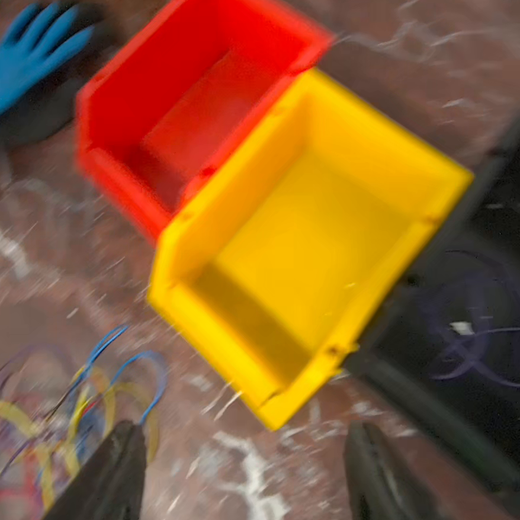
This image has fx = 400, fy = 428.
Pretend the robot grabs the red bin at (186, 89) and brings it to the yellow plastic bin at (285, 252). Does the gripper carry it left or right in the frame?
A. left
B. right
B
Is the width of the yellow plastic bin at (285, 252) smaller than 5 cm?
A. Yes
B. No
B
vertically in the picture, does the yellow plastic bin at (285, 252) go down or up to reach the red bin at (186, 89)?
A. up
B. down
A
